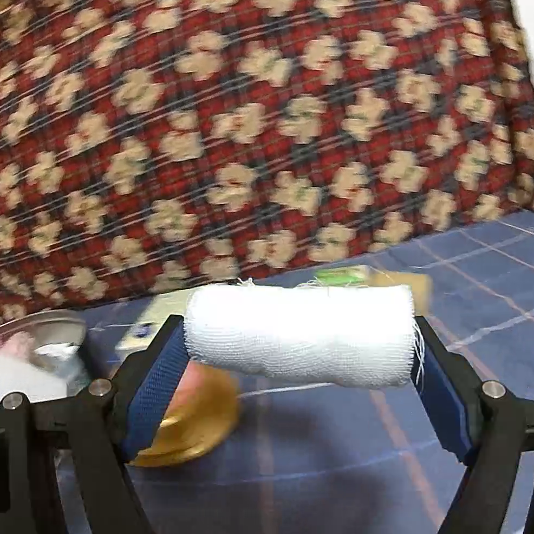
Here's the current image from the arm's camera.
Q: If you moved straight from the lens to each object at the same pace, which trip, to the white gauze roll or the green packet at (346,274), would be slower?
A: The green packet.
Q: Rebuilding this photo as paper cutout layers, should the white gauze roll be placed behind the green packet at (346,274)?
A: No.
